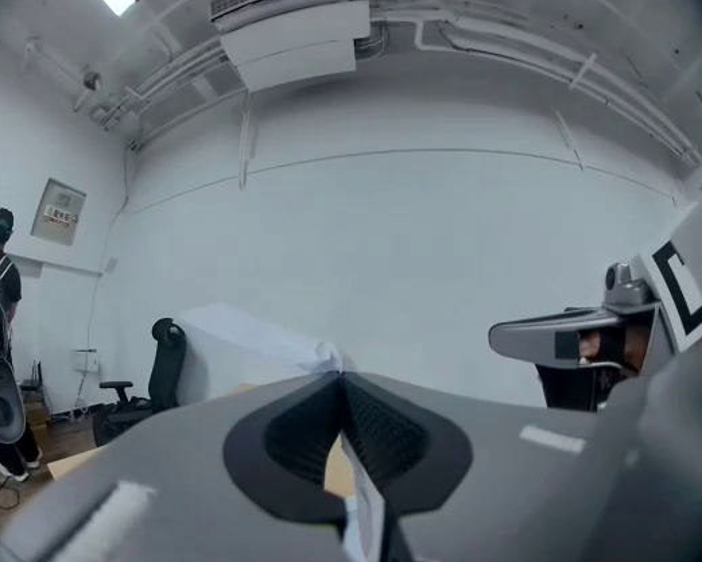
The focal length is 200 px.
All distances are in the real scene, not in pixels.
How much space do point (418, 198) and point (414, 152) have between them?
0.366 m

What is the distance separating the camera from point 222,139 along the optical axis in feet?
4.613

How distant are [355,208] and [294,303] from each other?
66.8 centimetres

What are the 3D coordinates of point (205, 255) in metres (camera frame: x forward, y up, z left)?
(1.245, 0.178, 1.031)

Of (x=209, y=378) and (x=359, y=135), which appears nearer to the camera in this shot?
(x=209, y=378)

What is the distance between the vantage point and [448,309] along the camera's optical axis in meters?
1.035

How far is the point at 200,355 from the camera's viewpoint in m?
1.141

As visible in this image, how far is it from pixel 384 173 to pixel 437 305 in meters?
0.865

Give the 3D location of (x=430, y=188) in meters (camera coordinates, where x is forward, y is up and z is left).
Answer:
(1.146, 0.573, -0.495)

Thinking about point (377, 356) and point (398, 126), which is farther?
point (398, 126)

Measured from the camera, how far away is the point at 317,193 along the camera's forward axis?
1217mm

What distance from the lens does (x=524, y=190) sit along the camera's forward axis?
1084 mm

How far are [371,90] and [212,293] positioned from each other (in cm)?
203.4

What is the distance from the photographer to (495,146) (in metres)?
1.149

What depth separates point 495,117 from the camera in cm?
118.6

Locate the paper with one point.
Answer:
[253, 336]

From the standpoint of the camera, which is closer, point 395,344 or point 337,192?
point 395,344

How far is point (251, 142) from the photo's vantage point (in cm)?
137.1
